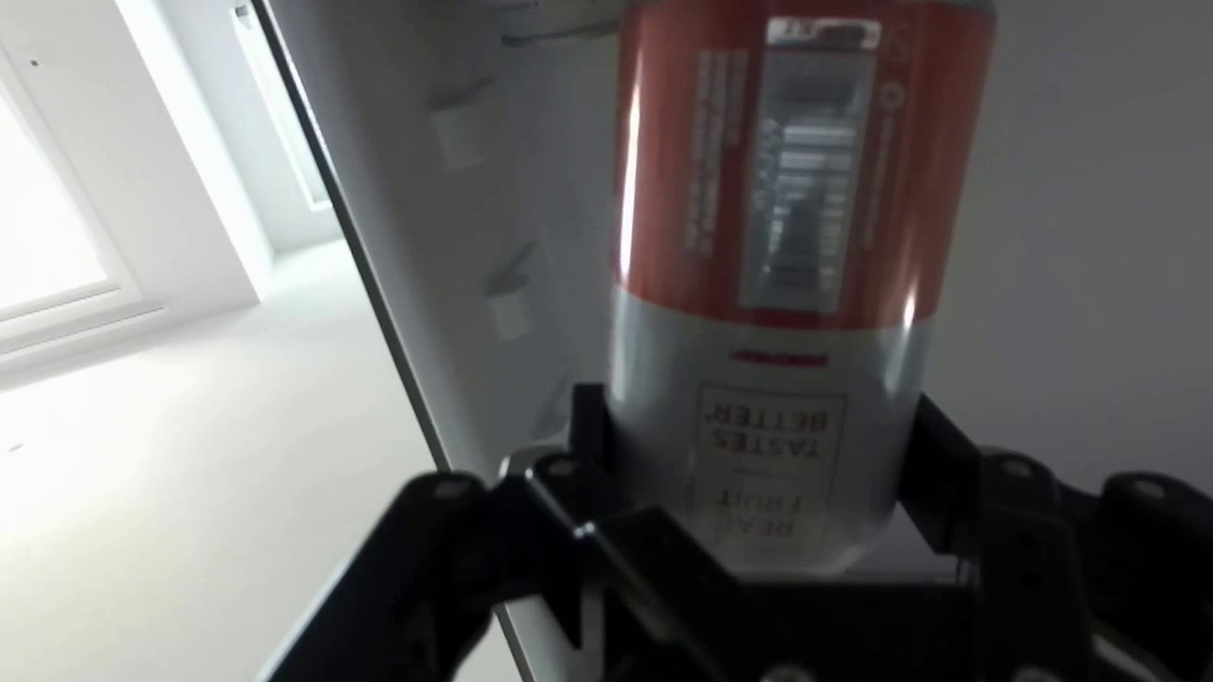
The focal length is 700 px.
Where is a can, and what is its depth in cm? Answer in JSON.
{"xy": [798, 100], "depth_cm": 10.6}
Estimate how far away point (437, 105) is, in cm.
20.5
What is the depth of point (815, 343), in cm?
11.8
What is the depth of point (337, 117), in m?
0.177
